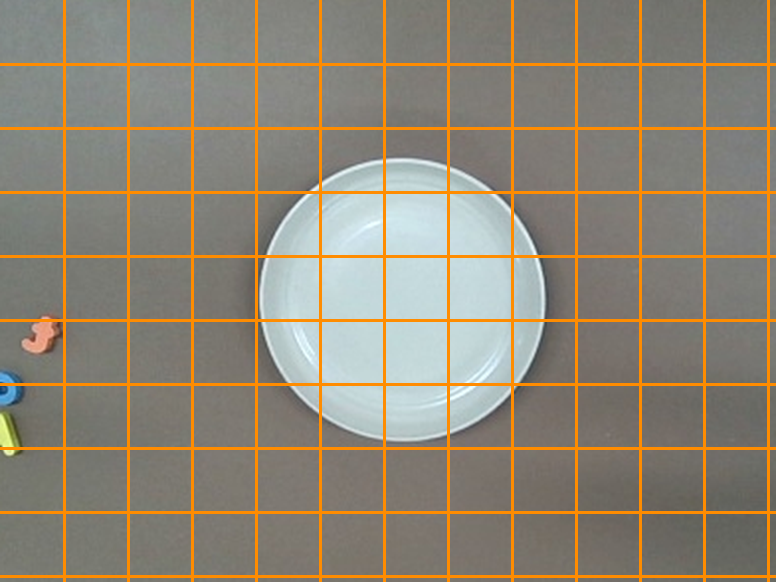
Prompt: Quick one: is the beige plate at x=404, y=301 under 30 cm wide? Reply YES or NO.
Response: YES

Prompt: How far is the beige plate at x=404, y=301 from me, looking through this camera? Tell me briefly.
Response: Estimated at 55.6 cm.

